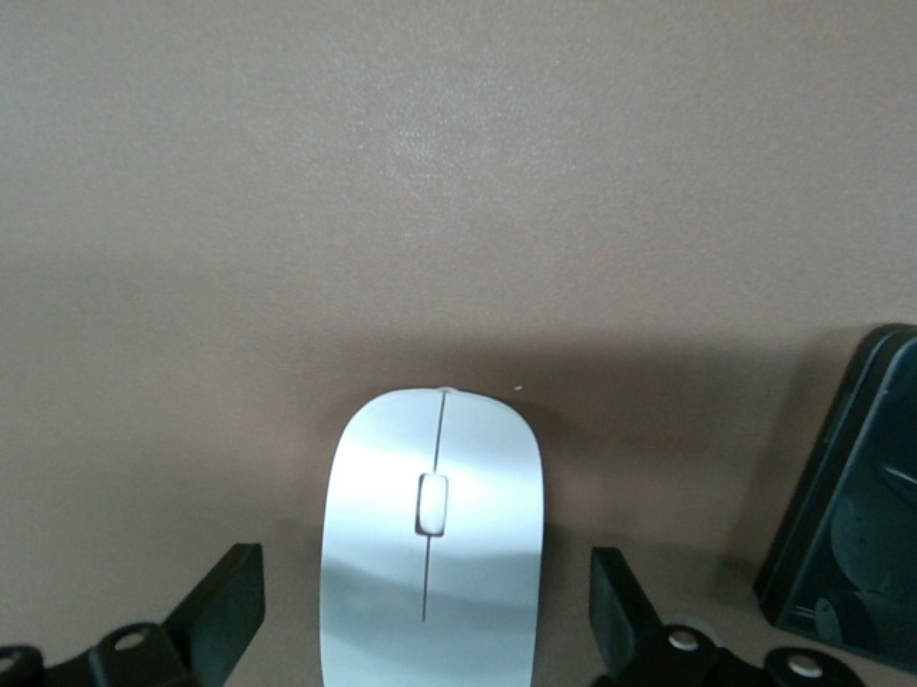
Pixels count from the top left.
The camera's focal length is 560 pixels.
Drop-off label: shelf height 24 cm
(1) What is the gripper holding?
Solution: Nothing, as far as I can see.
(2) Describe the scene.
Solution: A white computer mouse with a scroll wheel lies on a plain beige-grey surface, between two black gripper fingers. A dark, glossy object with rounded corners is partly visible at the right edge. Soft shadows fall across the surface.
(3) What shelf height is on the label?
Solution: The label gives a shelf height of 24 cm.
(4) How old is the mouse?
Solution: Can't tell from the photo.
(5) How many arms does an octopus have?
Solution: An octopus has eight arms.
